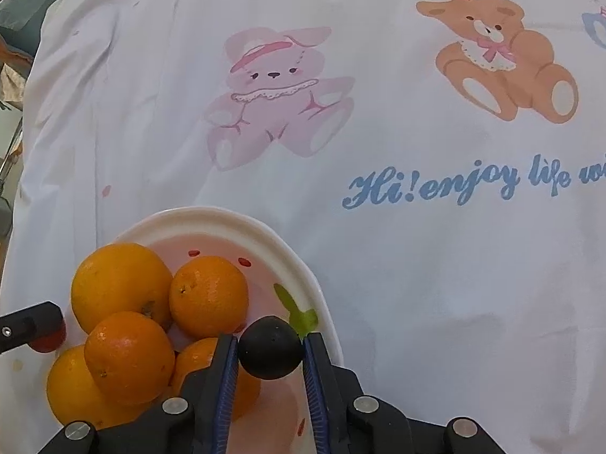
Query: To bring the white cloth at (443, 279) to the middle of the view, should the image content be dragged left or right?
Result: left
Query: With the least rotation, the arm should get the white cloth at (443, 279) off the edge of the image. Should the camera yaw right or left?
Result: left
